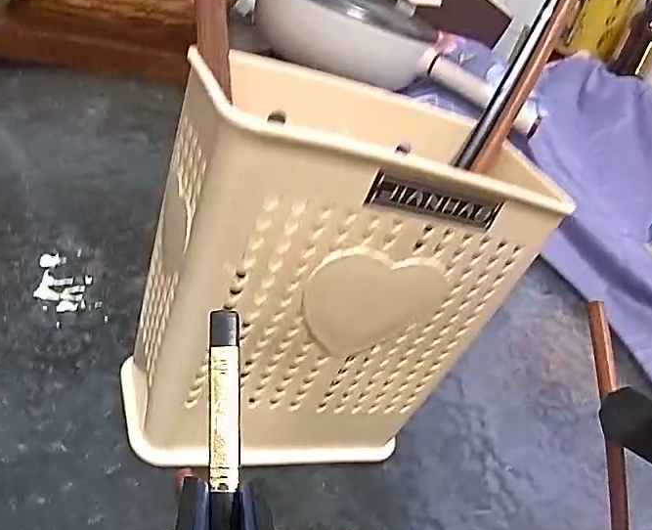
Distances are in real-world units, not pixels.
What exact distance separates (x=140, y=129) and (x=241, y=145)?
385 millimetres

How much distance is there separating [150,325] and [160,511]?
7.7 cm

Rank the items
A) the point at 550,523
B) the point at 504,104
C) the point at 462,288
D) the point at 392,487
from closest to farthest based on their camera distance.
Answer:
the point at 462,288 → the point at 504,104 → the point at 392,487 → the point at 550,523

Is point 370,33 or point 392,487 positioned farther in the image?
point 370,33

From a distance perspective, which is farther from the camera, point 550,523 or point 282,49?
point 282,49

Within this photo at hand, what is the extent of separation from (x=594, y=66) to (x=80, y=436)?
1.209 metres

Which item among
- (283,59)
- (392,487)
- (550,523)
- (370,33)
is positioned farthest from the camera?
(283,59)

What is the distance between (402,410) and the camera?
27.2 centimetres

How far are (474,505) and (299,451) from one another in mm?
104

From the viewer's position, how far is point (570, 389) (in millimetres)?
433

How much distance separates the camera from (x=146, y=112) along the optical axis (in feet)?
1.790

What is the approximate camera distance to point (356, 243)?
0.641ft

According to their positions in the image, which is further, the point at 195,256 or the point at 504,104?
the point at 504,104

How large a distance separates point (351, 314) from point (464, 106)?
74.1 centimetres

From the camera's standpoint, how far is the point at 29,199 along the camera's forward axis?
361 millimetres

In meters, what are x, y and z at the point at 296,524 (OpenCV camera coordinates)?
(-0.010, 0.111, 0.242)

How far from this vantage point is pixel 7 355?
252 millimetres

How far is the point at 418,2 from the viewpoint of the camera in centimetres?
88.1

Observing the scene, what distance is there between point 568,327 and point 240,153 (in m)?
0.446

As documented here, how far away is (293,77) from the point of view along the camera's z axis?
0.225 metres

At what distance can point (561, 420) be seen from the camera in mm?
393

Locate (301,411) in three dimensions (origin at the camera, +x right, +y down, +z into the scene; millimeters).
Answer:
(-10, 61, 247)

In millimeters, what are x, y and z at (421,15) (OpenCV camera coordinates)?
(175, -429, 964)
